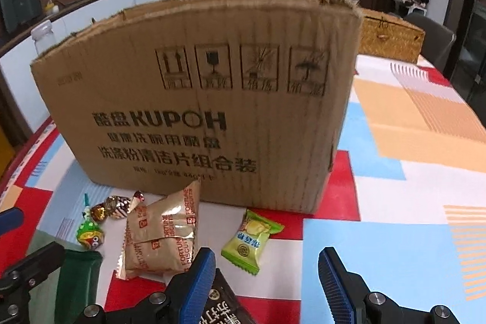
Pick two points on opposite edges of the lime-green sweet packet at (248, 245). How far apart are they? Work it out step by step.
Physical size ≈ 4.1 cm
Edge pixels: (237, 265), (264, 218)
Size in the image = √((264 − 237)² + (265 − 218)²) = 54 px
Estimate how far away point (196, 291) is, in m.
0.087
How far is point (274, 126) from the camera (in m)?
0.121
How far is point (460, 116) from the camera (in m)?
0.304
